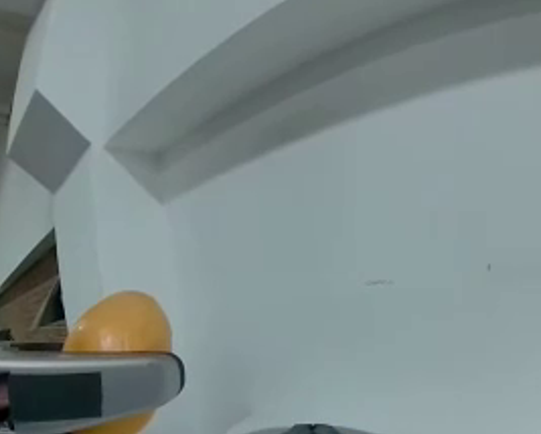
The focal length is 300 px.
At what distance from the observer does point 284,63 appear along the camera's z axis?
1.888ft

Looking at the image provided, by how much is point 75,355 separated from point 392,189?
1.484 ft

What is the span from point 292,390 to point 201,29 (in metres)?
0.712

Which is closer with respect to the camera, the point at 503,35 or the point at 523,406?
the point at 523,406

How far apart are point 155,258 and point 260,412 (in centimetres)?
47.2

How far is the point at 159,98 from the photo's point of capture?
2.075ft

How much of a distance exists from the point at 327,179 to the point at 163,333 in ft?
1.392

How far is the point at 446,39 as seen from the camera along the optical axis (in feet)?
1.368

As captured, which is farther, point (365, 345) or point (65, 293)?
point (65, 293)

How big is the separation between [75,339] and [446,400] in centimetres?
49.0

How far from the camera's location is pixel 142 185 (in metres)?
0.833

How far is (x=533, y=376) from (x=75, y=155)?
1107mm

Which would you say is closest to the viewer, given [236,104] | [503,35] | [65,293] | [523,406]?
[523,406]

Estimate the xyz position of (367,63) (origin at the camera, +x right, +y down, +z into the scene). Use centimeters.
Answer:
(15.9, -27.0, 50.0)

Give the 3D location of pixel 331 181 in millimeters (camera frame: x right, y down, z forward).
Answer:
(104, -63, 529)

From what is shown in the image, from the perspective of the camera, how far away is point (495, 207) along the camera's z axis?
361 millimetres

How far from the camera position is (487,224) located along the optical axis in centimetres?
36.6

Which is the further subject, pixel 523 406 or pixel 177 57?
pixel 177 57

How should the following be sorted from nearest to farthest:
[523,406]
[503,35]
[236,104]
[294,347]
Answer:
[523,406], [503,35], [294,347], [236,104]

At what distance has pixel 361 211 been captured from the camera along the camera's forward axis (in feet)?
1.605

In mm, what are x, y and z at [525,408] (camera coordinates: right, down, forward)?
(367, 270, 294)

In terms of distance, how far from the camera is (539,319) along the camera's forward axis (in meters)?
0.305

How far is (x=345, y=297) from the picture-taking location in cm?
49.6
